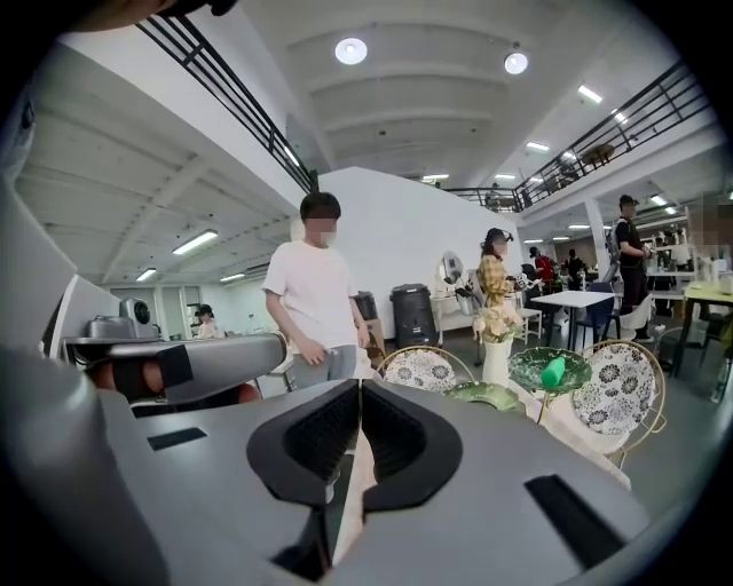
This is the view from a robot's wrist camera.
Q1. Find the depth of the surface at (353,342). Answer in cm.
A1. Around 92.0 centimeters

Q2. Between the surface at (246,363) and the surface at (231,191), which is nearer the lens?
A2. The surface at (246,363)

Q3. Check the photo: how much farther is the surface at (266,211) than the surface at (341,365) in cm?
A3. Around 151.2 centimeters

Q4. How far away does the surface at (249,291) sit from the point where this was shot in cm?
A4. Around 527.6 centimeters

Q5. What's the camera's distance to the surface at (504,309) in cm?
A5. Around 45.7 centimeters

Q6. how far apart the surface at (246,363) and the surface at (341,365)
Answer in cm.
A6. Around 85.0 centimeters

